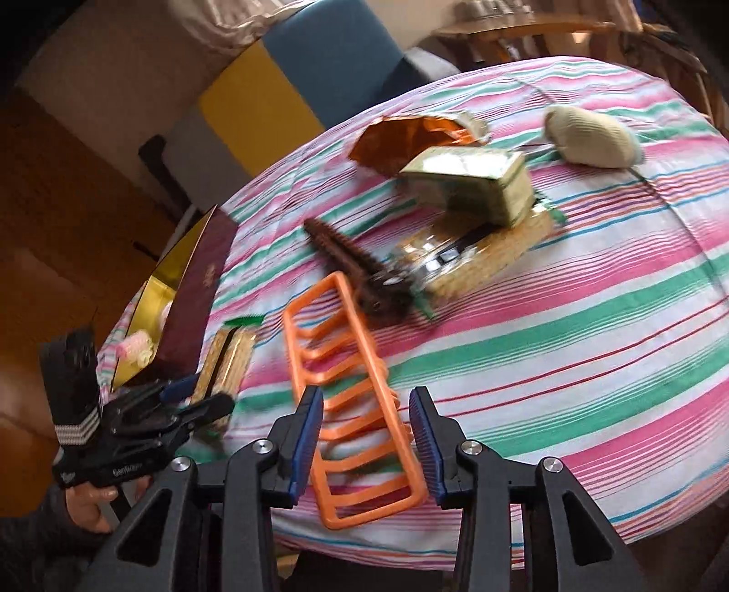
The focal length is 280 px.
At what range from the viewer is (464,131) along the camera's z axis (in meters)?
0.152

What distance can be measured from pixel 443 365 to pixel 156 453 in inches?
7.02

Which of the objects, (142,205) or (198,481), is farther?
(142,205)

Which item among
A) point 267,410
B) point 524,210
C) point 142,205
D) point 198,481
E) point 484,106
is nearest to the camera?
point 198,481

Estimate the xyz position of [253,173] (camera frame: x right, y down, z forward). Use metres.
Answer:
(-0.456, -0.607, 0.983)

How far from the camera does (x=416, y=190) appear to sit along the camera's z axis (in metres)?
0.160

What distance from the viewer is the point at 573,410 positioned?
0.090 m

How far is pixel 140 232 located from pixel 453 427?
1876mm

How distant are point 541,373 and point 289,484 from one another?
109 millimetres

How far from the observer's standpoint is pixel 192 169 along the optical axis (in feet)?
3.175

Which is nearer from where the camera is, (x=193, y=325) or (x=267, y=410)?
(x=267, y=410)

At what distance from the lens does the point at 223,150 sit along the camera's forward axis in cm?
89.7

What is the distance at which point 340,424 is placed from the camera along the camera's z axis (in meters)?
0.146

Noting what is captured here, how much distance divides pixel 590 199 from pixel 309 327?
0.215m

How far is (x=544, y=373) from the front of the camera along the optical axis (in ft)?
0.343

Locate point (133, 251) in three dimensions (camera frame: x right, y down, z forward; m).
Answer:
(-1.334, -0.400, 1.177)

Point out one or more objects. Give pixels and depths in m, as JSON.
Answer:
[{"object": "pale green box", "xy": [474, 184], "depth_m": 0.121}, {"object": "crumpled orange-brown foil wrapper", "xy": [401, 141], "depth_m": 0.177}, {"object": "long dark brown toothed bar", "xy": [351, 259], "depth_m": 0.180}]

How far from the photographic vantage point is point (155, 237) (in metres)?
1.323
